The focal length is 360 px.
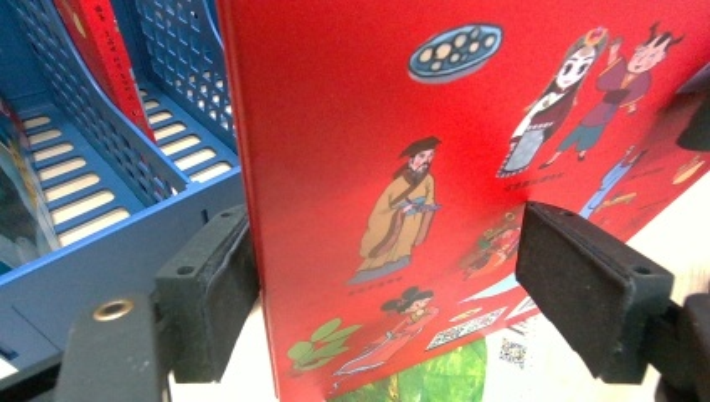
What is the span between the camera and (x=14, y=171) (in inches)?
8.69

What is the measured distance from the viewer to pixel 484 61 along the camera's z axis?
0.197ft

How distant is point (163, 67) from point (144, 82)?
0.165 feet

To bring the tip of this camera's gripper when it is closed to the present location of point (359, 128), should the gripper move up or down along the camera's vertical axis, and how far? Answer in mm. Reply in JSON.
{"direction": "up", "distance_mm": 19}

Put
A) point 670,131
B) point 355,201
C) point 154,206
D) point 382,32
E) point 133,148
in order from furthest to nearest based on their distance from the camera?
point 133,148 > point 154,206 > point 670,131 > point 355,201 > point 382,32

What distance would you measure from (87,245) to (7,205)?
0.095 m

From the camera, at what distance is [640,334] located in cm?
6.6

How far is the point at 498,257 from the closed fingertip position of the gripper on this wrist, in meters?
0.046

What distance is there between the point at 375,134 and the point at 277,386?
0.113 m

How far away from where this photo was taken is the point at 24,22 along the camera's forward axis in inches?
10.25

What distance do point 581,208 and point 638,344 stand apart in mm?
74

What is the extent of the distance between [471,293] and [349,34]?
0.133m

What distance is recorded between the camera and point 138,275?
0.534 feet

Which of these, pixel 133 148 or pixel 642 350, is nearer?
pixel 642 350

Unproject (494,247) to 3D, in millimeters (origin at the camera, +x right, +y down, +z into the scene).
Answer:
(46, 15, 119)

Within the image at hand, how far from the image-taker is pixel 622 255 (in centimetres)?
7.1

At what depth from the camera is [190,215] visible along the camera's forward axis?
0.542 ft

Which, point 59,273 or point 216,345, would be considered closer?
point 216,345

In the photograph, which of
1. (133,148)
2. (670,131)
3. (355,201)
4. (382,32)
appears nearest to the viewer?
(382,32)

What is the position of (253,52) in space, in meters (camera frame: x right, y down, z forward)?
(-0.012, -0.018, 0.044)

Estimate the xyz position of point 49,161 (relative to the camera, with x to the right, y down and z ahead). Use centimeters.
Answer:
(-23.2, -3.0, 27.4)

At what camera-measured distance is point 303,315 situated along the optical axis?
3.76 inches

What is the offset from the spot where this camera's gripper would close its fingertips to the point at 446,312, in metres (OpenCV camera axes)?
(0.030, 0.041, 0.046)

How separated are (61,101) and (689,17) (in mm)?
384

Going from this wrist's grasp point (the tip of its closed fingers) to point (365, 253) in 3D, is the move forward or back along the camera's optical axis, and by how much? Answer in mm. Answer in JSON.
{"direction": "back", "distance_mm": 26}

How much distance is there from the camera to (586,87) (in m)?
0.080

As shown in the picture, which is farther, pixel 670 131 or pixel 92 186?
pixel 92 186
